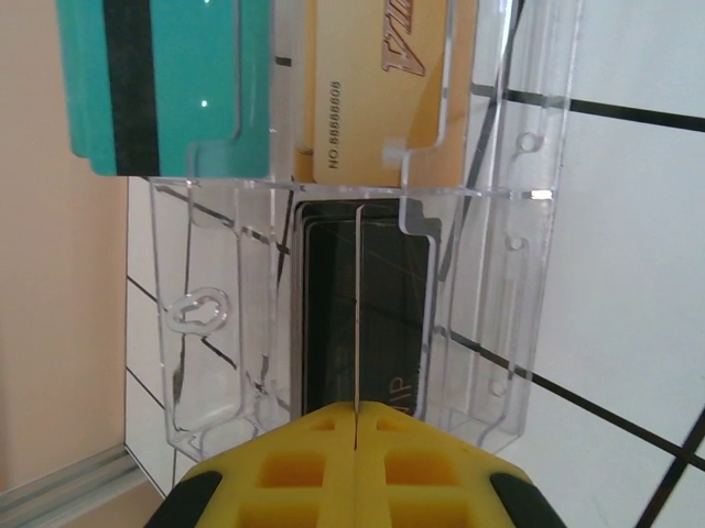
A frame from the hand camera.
Input: Can you tell me which is farther away, the spot at column 232, row 67 or the spot at column 556, row 266?
Output: My answer is the spot at column 556, row 266.
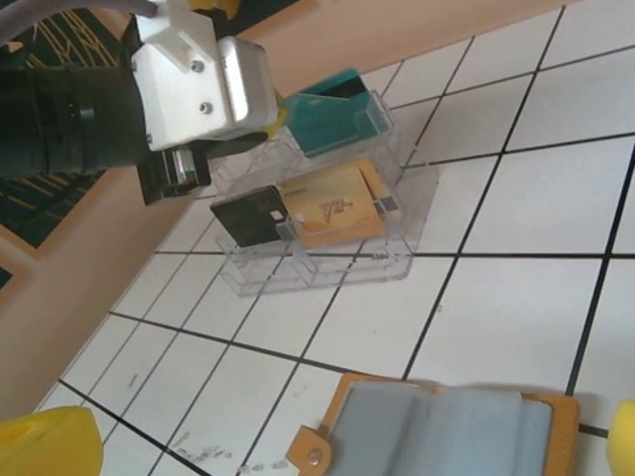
Input: Can you tell me which is farther away, the spot at column 377, row 282 or the spot at column 132, row 108?
Output: My answer is the spot at column 377, row 282.
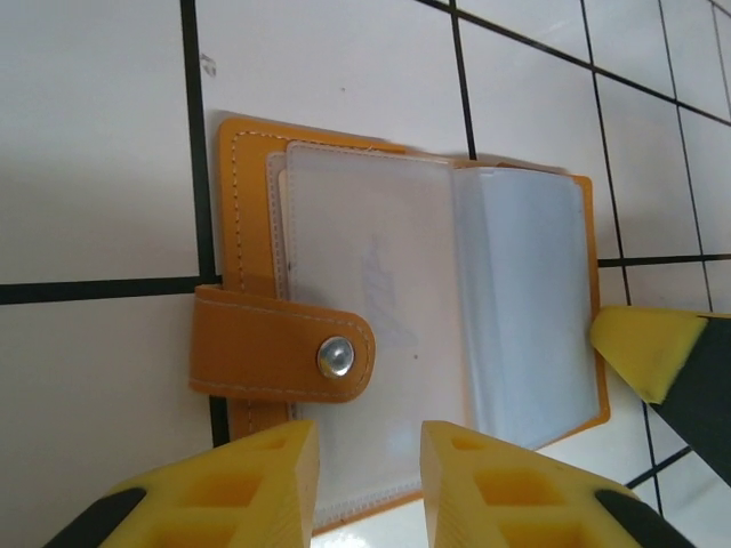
Input: Can you tell me which is farther away, the spot at column 449, row 378 or the spot at column 696, row 296?
Output: My answer is the spot at column 696, row 296.
